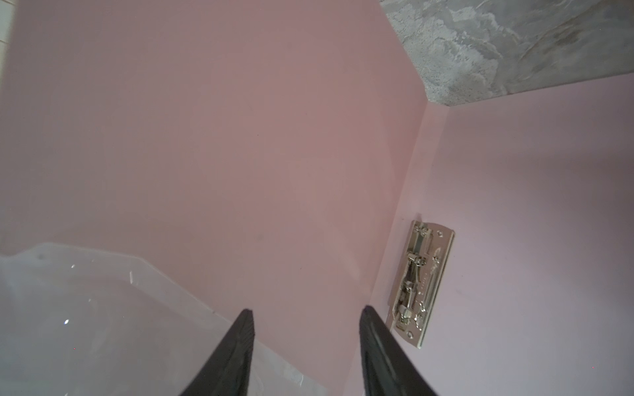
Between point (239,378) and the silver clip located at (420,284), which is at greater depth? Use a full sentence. Comparing the silver clip located at (420,284) and point (239,378), the more distant object is the silver clip located at (420,284).
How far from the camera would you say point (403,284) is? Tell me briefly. Looking through the camera, point (403,284) is about 20.5 cm away.
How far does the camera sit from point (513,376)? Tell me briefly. The depth at point (513,376) is 13.5 cm.
